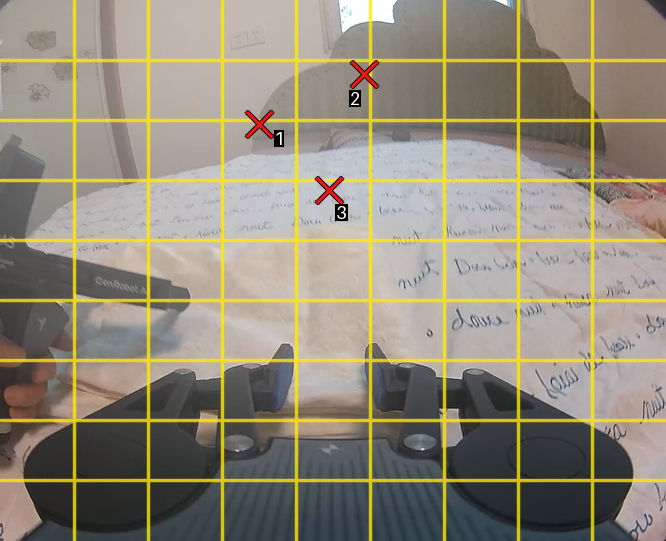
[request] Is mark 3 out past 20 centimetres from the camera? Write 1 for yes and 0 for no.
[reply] 1
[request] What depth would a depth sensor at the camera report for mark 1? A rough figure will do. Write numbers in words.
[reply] one hundred thirty-six centimetres
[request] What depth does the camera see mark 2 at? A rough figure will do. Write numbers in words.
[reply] one hundred twenty-two centimetres
